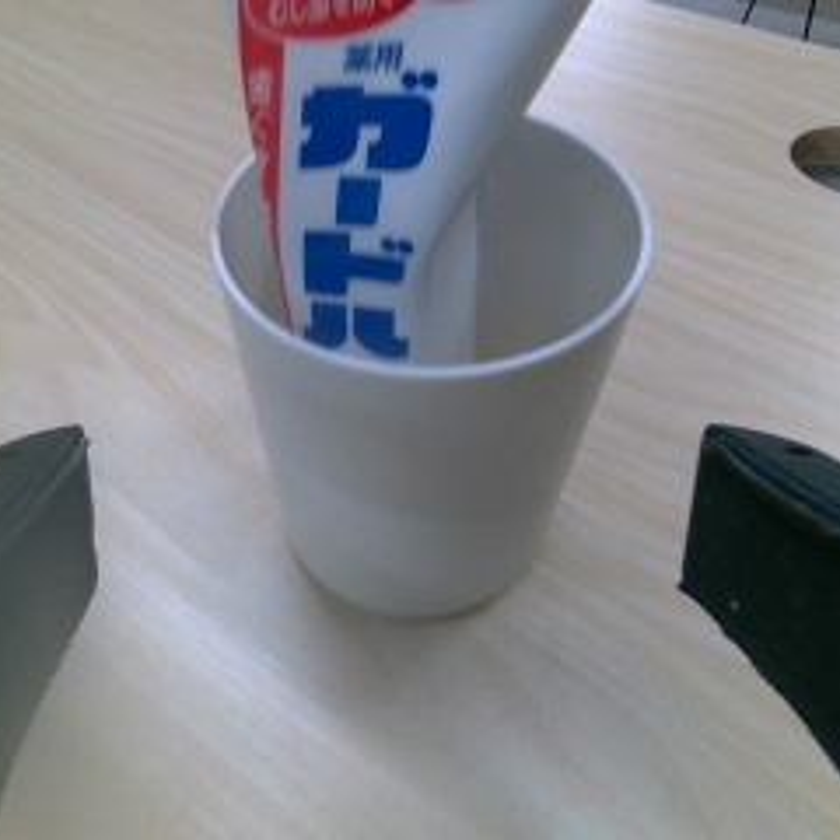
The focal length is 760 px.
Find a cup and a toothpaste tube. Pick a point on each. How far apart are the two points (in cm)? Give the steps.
Cup: pixel (418, 453), depth ≈ 12.7 cm
Toothpaste tube: pixel (390, 82), depth ≈ 10.4 cm
Gap across the image ≈ 5.2 cm
Depth gap = 12.7 − 10.4 = 2.3 cm
Straight-line distance = √(gap across the image² + depth gap²) = √(5.2² + 2.3²) = 5.7 cm
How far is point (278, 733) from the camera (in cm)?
17.5
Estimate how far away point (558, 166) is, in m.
0.146
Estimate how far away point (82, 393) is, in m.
0.245
